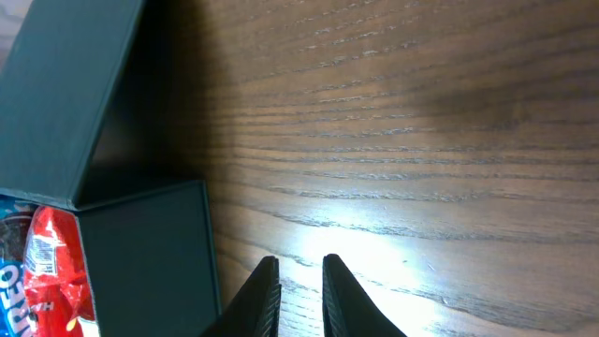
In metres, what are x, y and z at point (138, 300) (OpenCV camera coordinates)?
(-0.089, 0.075, 0.169)

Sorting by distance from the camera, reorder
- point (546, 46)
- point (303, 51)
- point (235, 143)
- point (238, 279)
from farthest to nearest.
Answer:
point (238, 279) → point (235, 143) → point (303, 51) → point (546, 46)

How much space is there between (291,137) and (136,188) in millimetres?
98

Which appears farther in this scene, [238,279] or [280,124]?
[238,279]

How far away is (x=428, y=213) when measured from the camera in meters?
0.137

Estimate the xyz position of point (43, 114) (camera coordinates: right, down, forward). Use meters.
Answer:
(-0.153, -0.032, 0.182)

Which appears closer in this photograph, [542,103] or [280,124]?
[542,103]

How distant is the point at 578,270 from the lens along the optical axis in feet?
0.370

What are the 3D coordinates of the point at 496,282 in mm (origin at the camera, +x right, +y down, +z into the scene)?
(85, 49, 127)

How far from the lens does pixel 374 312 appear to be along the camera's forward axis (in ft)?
0.211

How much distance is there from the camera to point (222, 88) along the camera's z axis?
18.5cm

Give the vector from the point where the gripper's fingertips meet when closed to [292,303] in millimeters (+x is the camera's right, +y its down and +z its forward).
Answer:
(-2, 49, 92)

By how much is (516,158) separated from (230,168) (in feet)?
0.485

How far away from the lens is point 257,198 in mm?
186

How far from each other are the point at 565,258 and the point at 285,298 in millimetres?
140

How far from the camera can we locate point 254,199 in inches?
7.40

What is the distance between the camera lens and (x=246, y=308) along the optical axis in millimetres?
65

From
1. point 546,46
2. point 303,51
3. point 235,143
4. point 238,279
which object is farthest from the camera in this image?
point 238,279

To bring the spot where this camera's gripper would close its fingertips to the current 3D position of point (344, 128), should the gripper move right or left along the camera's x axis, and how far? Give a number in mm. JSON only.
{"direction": "right", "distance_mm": 24}

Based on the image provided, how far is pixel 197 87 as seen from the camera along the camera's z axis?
19.6 centimetres

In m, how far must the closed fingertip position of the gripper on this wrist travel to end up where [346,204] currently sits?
0.069

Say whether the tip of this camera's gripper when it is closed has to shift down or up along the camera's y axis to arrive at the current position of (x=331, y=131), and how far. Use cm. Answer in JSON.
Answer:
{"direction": "up", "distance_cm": 5.3}

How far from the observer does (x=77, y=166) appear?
14.4 cm

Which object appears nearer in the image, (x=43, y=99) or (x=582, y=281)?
(x=582, y=281)

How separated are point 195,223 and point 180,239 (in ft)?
0.046

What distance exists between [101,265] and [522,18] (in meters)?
0.212
